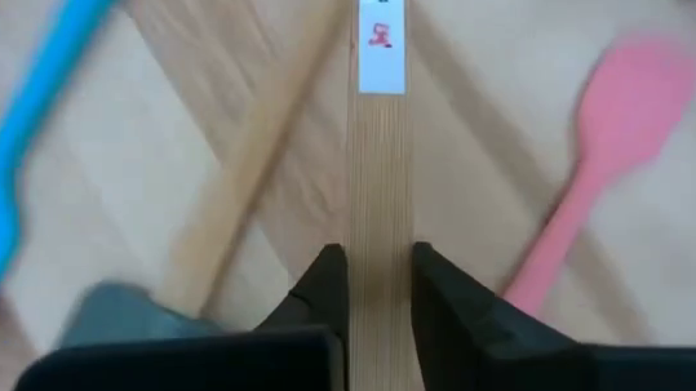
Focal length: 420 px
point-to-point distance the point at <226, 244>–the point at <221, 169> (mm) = 29
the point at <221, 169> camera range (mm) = 160
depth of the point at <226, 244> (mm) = 155
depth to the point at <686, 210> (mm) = 166
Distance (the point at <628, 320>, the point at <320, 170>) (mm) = 131
